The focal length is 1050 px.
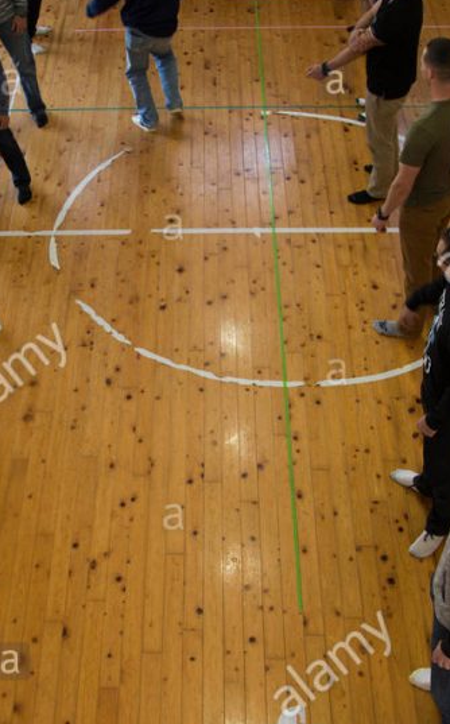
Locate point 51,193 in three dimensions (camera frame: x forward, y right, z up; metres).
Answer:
(7.72, -1.28, 1.23)

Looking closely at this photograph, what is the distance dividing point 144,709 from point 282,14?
733cm

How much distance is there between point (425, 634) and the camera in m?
5.01

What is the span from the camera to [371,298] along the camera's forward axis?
270 inches

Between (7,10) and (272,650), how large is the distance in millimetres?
4805

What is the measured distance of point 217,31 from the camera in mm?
9828

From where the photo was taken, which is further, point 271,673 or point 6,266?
point 6,266

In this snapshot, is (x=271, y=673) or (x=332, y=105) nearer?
(x=271, y=673)

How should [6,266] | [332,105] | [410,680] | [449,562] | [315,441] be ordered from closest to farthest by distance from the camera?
[449,562] < [410,680] < [315,441] < [6,266] < [332,105]

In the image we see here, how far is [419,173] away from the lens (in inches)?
223

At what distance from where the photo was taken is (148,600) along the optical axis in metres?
5.12

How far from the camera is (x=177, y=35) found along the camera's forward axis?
32.2 feet

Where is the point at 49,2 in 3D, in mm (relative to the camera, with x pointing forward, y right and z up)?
(10288, -1712, 3472)

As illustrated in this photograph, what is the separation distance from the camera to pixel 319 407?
6100mm

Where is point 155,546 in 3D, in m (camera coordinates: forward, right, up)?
(5.35, -0.36, -0.95)

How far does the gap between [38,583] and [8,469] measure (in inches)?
31.4

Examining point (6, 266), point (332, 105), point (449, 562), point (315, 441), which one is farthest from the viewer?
point (332, 105)

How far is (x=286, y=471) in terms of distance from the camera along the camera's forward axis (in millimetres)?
5751

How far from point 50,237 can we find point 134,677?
11.6 feet

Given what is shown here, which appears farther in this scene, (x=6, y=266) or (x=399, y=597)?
(x=6, y=266)

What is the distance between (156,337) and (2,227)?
5.43 ft

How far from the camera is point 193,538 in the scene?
17.7 feet

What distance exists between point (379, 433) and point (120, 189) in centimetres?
294
